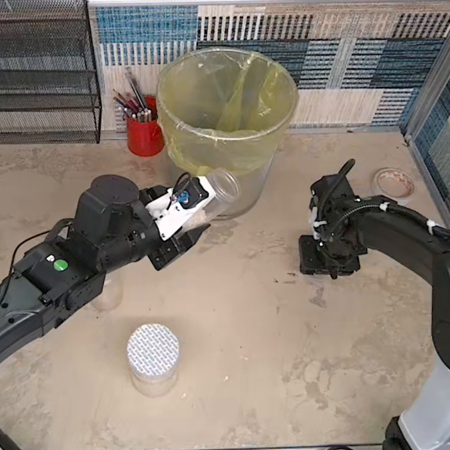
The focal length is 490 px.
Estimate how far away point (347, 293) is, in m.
0.958
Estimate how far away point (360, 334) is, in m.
0.907
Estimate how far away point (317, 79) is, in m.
1.162
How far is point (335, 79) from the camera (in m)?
1.160
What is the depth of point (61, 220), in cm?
57.6
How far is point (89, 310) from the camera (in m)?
0.938
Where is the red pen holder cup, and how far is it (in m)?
(145, 141), 1.178 m
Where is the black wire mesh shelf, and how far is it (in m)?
(0, 71), 1.123 m
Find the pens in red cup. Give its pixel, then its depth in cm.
(140, 111), 104.5 cm
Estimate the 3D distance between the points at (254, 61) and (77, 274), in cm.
63.2
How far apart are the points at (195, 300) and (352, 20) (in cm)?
67.8
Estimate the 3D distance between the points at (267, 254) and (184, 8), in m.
0.539
